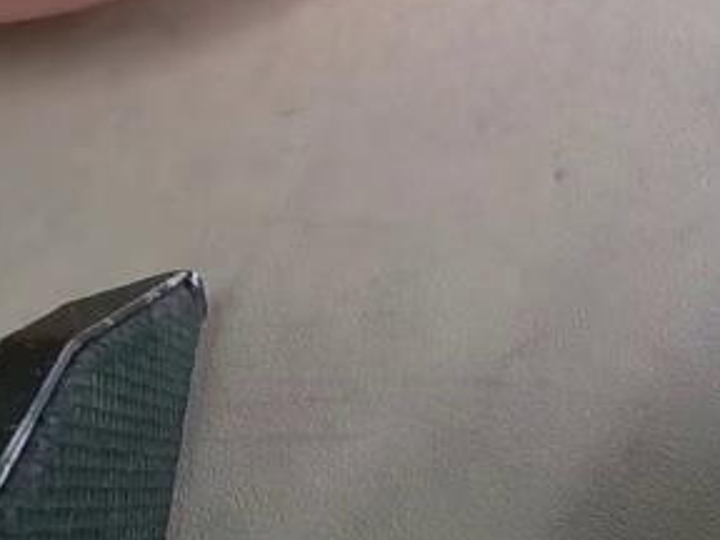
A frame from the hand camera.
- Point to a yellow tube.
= not visible
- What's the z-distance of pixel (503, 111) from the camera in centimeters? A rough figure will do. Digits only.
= 12
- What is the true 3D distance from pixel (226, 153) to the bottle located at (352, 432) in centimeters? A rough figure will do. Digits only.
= no bottle visible
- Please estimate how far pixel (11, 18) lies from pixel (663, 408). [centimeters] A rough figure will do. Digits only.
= 9
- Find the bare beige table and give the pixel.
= (668, 78)
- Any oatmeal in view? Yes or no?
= no
